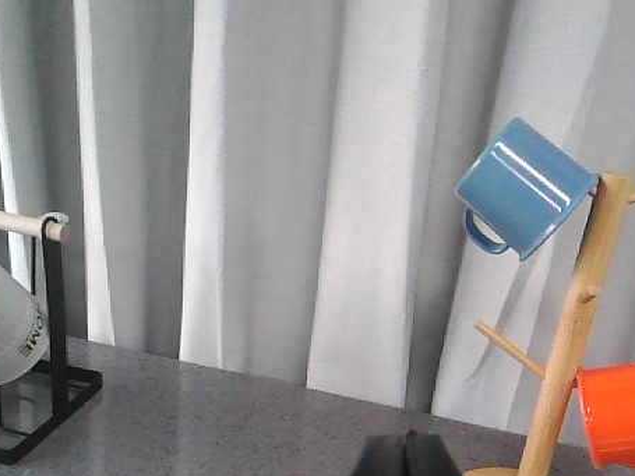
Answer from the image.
Q: I'm curious how wide the cup at 525,184 is. Measure in mm. Tell me briefly.
A: Roughly 65 mm.
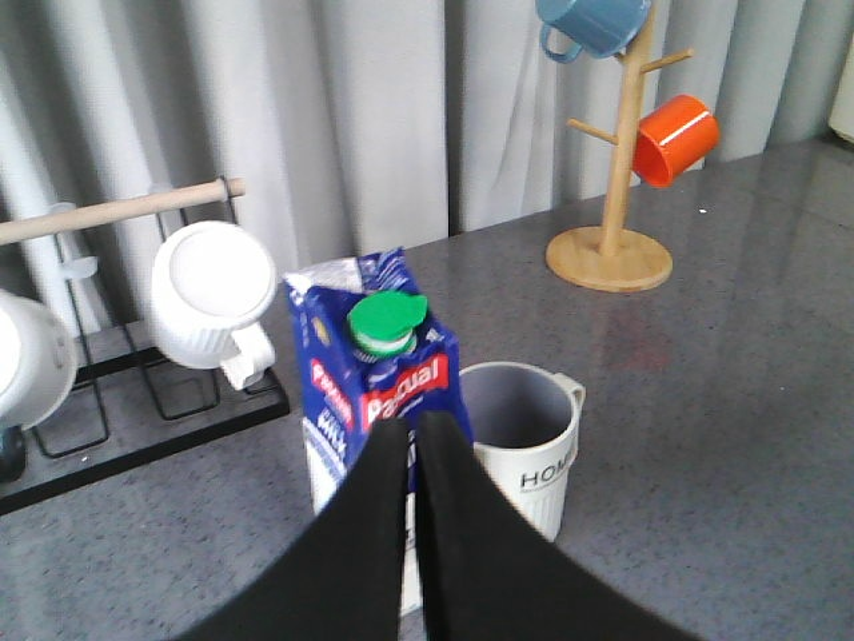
Q: I'm curious how wide the green cap at 383,319 is. Measure in mm. Tell me briefly.
A: Roughly 32 mm.
